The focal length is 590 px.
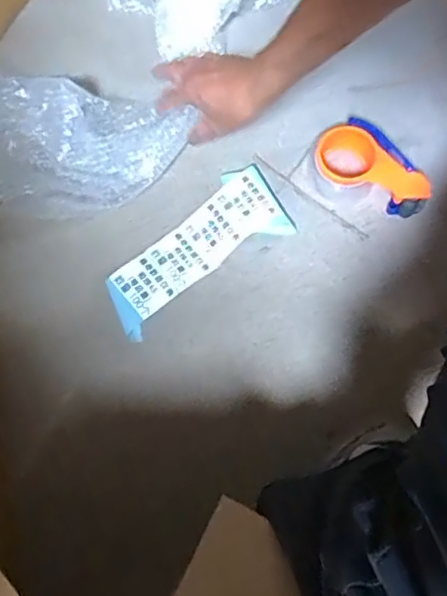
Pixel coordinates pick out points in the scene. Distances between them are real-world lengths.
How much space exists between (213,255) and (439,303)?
0.304m

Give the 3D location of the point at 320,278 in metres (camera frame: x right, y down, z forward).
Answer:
(0.132, -0.026, 0.801)

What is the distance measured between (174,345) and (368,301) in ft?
0.869

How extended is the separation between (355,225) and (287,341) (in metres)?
0.191

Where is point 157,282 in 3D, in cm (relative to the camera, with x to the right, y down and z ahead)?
(-8.9, -2.1, 79.1)

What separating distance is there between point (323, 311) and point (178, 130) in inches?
12.56

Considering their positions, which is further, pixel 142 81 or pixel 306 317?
pixel 142 81

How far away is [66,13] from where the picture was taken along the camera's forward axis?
3.057 ft

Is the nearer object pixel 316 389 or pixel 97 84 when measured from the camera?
pixel 316 389

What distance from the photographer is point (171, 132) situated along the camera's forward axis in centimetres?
80.9

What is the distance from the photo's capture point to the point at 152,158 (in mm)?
807

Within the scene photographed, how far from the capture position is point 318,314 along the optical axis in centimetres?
78.7

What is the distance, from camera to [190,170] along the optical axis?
84.2 cm

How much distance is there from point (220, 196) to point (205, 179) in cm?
5.1

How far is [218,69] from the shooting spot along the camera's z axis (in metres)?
0.617

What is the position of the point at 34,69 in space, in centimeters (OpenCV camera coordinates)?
(-29.2, -35.3, 89.7)

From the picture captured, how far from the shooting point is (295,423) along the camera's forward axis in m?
0.830

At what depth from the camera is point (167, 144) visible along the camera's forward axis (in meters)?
0.810

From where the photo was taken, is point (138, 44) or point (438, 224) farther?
point (138, 44)

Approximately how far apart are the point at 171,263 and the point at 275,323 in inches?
6.42

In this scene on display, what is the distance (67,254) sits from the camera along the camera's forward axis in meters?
0.837
